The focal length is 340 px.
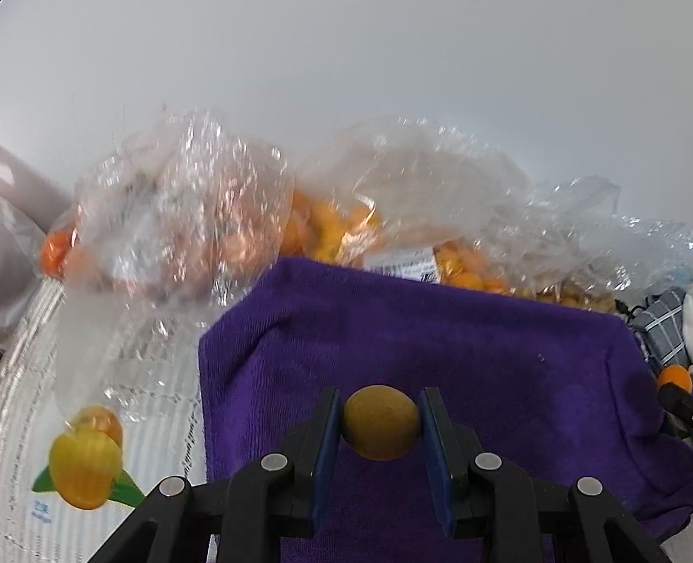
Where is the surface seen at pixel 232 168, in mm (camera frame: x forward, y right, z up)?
(223, -81, 80)

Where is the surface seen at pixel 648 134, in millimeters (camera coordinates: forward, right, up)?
(250, 338, 183)

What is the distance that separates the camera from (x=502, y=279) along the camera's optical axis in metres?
0.27

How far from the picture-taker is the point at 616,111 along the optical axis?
0.24m

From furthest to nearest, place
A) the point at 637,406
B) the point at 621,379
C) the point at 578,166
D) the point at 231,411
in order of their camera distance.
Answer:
the point at 578,166 → the point at 621,379 → the point at 637,406 → the point at 231,411

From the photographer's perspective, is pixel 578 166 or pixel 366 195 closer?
pixel 366 195

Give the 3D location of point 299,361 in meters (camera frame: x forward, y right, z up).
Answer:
(0.183, -0.026, -0.044)

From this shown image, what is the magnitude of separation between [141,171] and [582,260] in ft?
1.23

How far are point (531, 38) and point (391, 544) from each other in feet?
1.26

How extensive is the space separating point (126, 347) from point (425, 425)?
0.641 feet

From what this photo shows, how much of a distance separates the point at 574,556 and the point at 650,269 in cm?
32.6

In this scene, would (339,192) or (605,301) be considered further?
(605,301)

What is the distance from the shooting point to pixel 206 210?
0.21 m

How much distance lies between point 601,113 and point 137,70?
454 mm

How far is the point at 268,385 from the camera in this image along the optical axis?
0.527ft

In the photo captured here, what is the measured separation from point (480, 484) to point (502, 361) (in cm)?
19.4

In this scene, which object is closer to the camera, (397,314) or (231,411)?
(231,411)

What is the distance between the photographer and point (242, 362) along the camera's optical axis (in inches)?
6.67

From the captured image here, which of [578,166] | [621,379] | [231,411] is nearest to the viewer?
[231,411]

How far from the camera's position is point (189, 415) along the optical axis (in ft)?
0.56

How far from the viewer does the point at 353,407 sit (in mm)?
104

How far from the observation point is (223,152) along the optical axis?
0.22 m

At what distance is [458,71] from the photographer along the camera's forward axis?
24.3 cm
